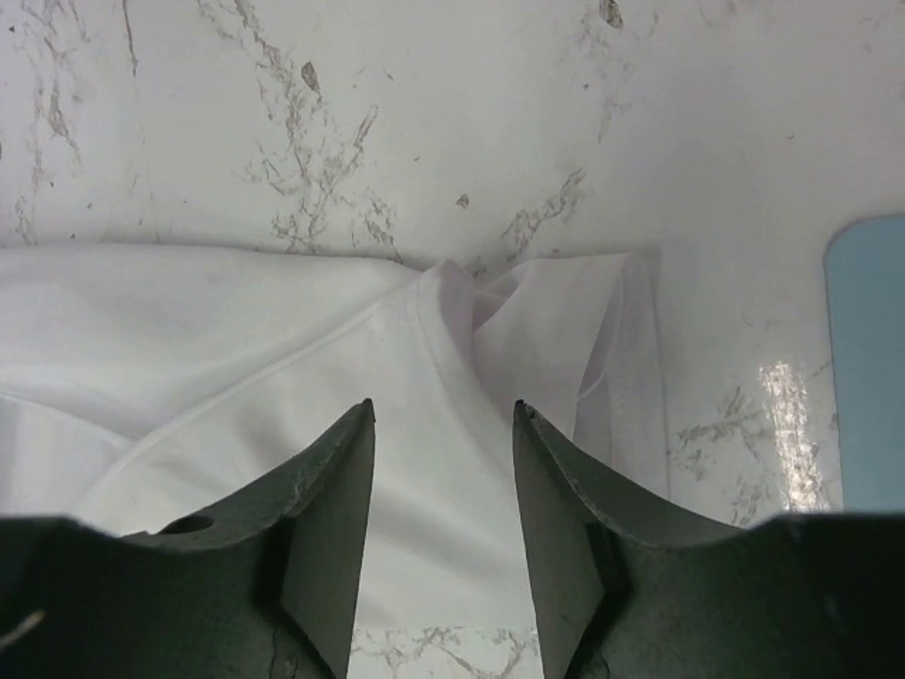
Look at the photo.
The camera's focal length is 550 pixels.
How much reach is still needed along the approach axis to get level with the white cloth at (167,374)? 7.8 centimetres.
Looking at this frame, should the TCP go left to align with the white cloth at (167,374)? Yes.
